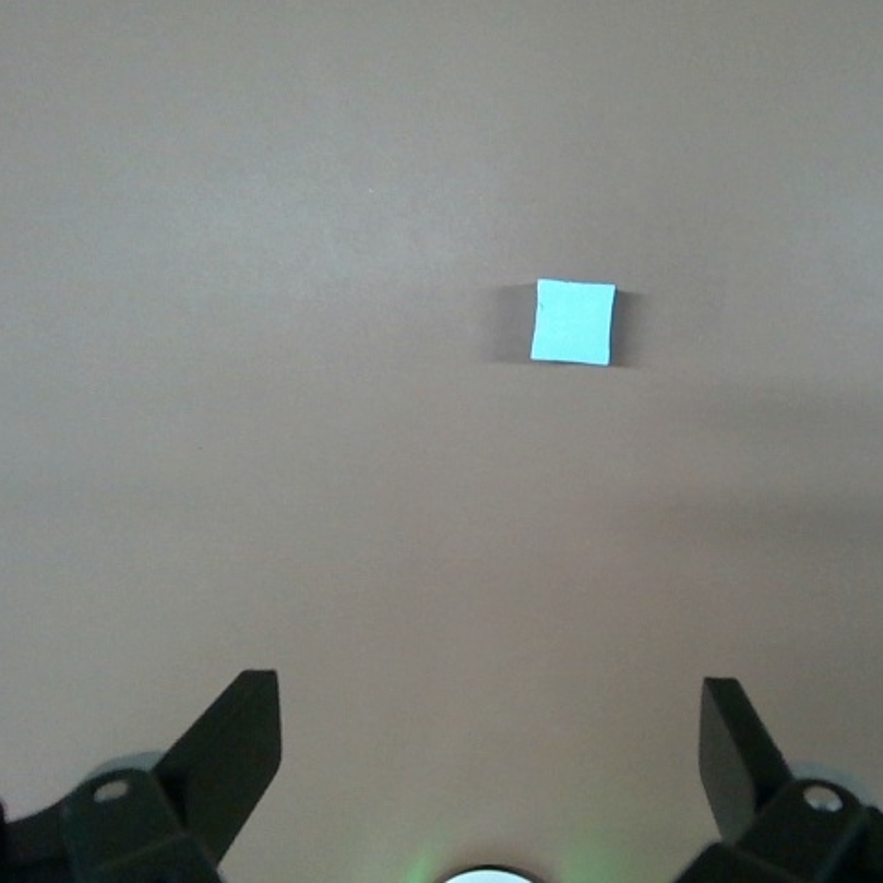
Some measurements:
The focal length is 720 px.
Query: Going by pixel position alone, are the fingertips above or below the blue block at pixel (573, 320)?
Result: Below.
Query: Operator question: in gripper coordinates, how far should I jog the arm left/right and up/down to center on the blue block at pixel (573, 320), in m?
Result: 0.038 m to the right; 0.124 m up.
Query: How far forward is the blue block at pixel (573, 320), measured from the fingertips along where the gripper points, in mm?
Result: 385 mm.
